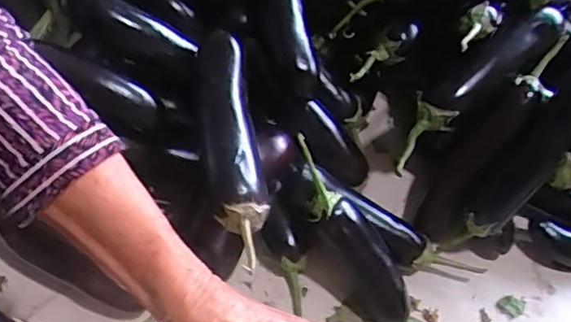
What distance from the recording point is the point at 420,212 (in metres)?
0.747

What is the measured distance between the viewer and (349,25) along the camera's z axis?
2.566 ft

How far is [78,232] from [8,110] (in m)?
0.080

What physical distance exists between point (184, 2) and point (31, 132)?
429 mm

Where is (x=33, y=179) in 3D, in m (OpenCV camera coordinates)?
(-0.142, 0.010, 0.313)

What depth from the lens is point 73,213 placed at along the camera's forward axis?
32.2 centimetres

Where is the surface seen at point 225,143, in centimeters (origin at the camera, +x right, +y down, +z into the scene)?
(-6.5, -1.9, 60.6)

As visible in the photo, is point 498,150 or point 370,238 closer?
point 370,238

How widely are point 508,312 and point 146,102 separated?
1.705ft

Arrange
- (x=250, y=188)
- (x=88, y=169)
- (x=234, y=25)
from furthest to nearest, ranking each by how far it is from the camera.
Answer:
(x=234, y=25) → (x=250, y=188) → (x=88, y=169)

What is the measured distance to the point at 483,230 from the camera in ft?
2.254

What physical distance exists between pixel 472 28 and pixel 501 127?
0.137 m

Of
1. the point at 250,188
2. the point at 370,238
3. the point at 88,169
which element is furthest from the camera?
the point at 370,238

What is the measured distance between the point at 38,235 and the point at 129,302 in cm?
13.0

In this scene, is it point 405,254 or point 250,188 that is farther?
point 405,254

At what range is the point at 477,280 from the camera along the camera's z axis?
0.724 meters

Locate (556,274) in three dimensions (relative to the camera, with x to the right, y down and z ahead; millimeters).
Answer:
(364, 152, 747)

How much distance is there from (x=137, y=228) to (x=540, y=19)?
62.2 centimetres

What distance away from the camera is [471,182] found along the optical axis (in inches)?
28.64

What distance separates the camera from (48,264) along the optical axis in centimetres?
63.4

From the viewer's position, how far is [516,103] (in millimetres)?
712

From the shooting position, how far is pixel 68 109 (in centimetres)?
32.3

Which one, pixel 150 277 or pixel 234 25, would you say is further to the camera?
pixel 234 25
